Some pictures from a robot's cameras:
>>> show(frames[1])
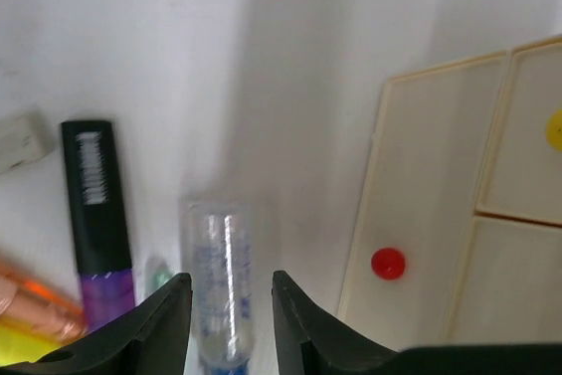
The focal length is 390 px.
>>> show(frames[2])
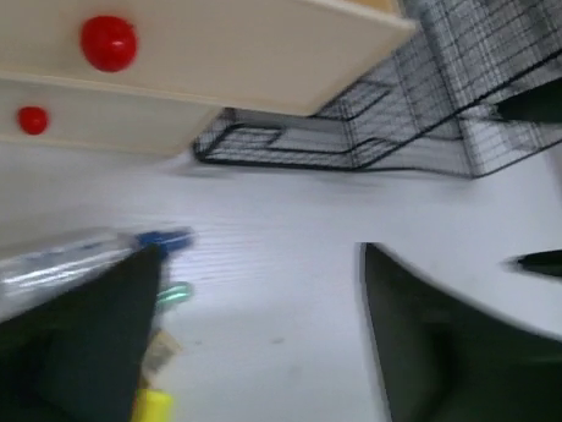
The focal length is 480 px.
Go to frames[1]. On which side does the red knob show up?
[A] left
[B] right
B
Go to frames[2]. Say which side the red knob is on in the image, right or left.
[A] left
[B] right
A
